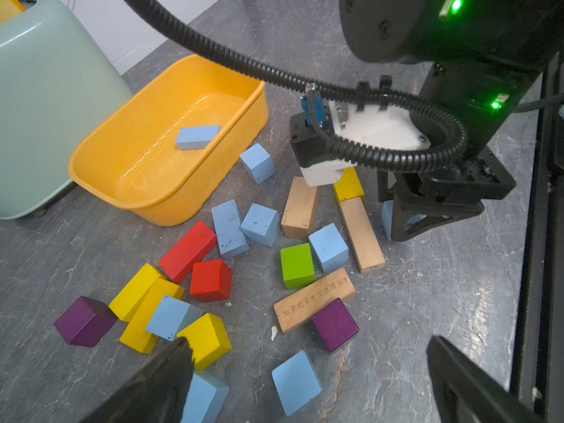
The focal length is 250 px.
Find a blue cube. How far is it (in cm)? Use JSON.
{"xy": [262, 222], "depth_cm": 26.5}
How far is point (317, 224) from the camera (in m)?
0.291
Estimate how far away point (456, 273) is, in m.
0.247
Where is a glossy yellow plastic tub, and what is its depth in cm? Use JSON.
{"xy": [128, 164], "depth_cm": 35.4}
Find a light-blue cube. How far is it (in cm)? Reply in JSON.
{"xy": [294, 374], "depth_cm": 19.3}
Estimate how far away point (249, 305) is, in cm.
25.2
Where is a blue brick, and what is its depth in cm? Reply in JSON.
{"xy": [256, 161], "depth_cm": 31.0}
